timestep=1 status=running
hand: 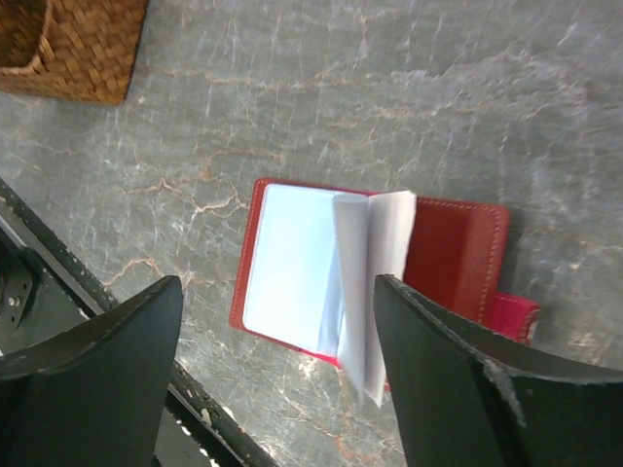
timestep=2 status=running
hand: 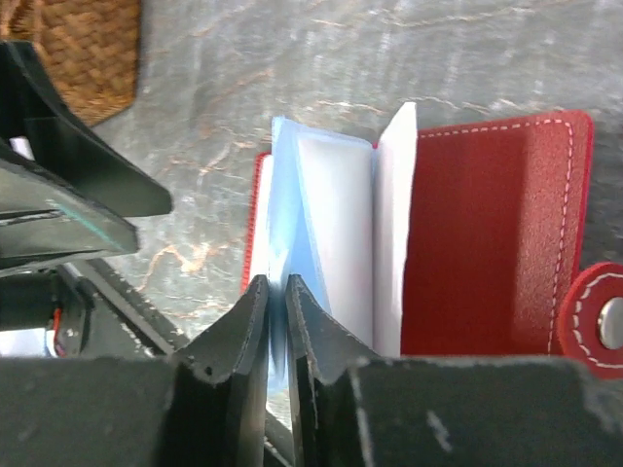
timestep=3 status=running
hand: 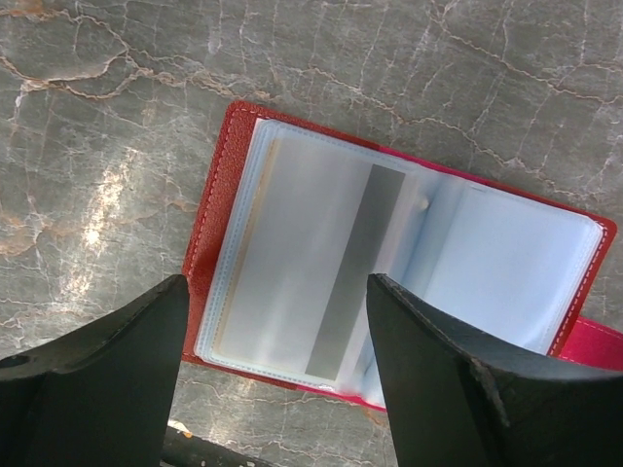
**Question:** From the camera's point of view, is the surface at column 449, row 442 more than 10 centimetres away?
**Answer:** nope

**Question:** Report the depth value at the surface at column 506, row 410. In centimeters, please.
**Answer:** The distance between the lens and the surface at column 506, row 410 is 6.0 centimetres.

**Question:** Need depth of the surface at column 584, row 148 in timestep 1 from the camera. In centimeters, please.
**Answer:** The z-distance from the camera to the surface at column 584, row 148 in timestep 1 is 20.3 centimetres.

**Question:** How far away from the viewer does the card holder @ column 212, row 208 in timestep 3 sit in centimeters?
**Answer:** The card holder @ column 212, row 208 in timestep 3 has a depth from the camera of 15.6 centimetres.

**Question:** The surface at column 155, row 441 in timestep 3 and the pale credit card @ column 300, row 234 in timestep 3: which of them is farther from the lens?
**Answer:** Of the surface at column 155, row 441 in timestep 3 and the pale credit card @ column 300, row 234 in timestep 3, the camera is farther from the pale credit card @ column 300, row 234 in timestep 3.

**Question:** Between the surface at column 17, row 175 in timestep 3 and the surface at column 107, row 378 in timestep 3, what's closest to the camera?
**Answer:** The surface at column 17, row 175 in timestep 3 and the surface at column 107, row 378 in timestep 3 differ in depth, and the closer of them is the surface at column 107, row 378 in timestep 3.

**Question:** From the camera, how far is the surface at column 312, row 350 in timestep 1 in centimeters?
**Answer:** The camera is separated from the surface at column 312, row 350 in timestep 1 by 24.8 centimetres.

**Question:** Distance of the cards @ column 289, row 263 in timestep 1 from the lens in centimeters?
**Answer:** The camera is separated from the cards @ column 289, row 263 in timestep 1 by 26.0 centimetres.

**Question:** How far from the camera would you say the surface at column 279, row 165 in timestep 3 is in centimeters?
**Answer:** Judging by eye, the surface at column 279, row 165 in timestep 3 is 15.0 centimetres from the camera.

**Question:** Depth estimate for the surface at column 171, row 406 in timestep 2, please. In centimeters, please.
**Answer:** From the lens, the surface at column 171, row 406 in timestep 2 is about 3.1 centimetres away.

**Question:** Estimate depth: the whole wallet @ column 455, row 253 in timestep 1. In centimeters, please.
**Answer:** The whole wallet @ column 455, row 253 in timestep 1 is at a depth of 21.0 centimetres.

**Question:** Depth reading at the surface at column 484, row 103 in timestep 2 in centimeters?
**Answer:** The depth of the surface at column 484, row 103 in timestep 2 is 14.9 centimetres.

